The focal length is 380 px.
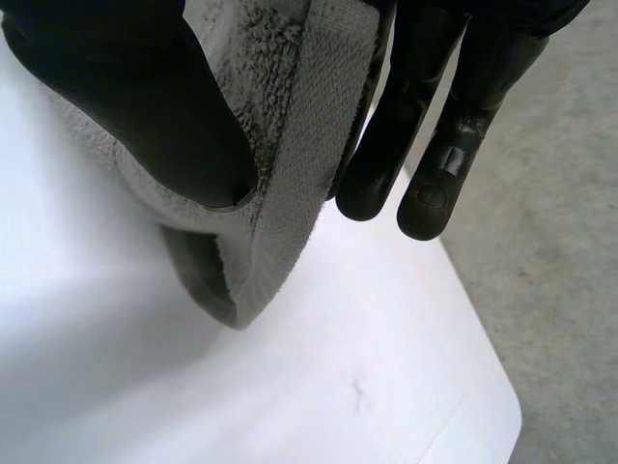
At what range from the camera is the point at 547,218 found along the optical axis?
0.62 meters

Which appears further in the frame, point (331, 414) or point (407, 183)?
point (407, 183)

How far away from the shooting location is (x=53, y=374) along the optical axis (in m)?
0.25

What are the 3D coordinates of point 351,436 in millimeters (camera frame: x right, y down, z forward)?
(48, 215, 392)

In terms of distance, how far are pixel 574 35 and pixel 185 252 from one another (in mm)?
627

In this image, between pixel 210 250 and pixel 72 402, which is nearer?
pixel 72 402

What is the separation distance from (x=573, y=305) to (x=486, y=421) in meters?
0.23

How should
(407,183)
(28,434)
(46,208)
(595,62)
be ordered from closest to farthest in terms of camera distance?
1. (28,434)
2. (46,208)
3. (595,62)
4. (407,183)

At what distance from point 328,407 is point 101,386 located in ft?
0.72

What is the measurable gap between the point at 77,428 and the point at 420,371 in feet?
1.34

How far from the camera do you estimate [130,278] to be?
31.0 cm

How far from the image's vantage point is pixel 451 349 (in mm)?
596

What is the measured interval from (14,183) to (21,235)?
0.04m

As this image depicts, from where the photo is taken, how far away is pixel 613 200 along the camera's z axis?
55.8 cm

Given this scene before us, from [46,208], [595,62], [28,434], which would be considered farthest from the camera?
[595,62]

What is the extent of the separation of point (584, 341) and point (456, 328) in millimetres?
203

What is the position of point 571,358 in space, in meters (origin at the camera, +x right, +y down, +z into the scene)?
(0.442, 0.215, 0.627)

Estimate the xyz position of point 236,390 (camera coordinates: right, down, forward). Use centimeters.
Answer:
(-6.1, 14.1, 33.1)

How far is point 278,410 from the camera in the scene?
1.146 feet

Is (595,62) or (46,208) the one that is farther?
(595,62)

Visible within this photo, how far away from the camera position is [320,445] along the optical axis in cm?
36.3

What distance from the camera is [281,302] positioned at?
0.40 meters

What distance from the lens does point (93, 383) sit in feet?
0.87
